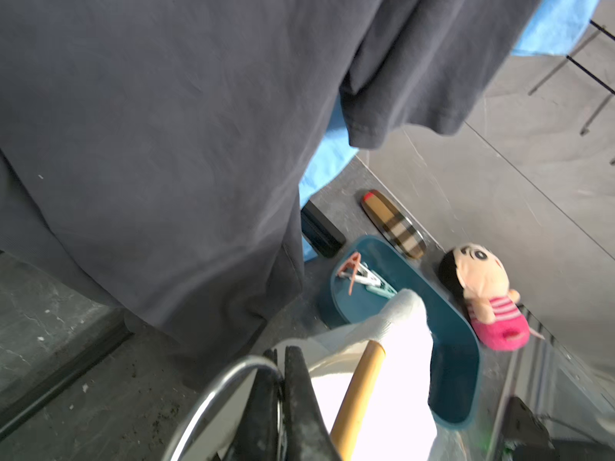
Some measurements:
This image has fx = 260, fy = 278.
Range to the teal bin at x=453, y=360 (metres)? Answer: 0.441 m
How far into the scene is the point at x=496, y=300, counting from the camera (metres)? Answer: 0.501 m
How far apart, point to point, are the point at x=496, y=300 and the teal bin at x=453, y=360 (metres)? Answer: 0.142 m
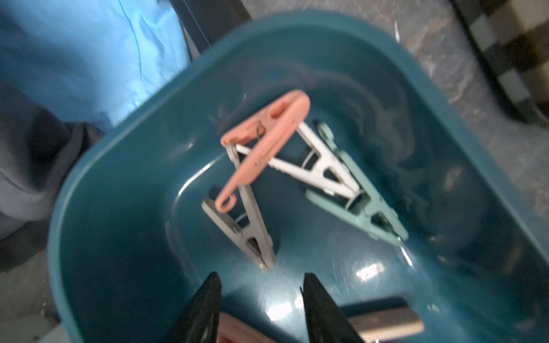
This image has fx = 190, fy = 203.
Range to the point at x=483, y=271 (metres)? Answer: 0.083 m
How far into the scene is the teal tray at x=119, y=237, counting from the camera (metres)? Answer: 0.103 m
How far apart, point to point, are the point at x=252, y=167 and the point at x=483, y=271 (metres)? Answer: 0.113 m
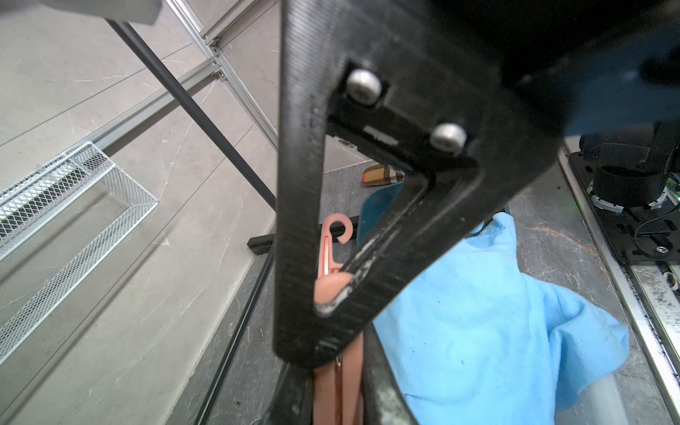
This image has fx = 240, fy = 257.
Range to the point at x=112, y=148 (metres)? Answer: 0.483 m
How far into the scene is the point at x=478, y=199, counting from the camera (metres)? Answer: 0.058 m
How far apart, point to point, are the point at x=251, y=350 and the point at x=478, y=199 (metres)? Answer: 0.547 m
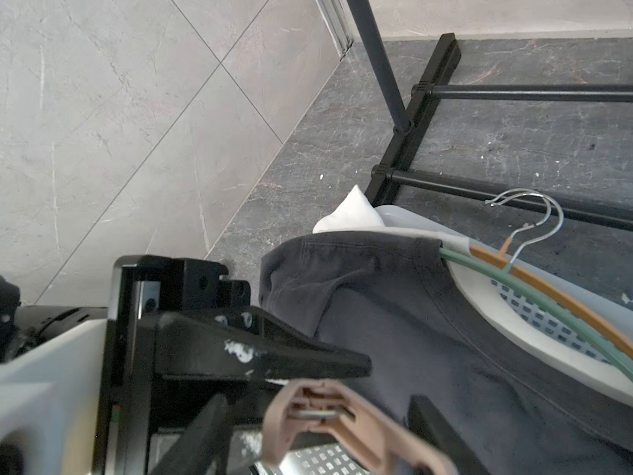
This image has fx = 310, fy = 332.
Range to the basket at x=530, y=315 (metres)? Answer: 0.242 m
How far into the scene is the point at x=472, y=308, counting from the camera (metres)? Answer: 0.270 m
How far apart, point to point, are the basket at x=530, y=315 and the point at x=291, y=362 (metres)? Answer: 0.220 m
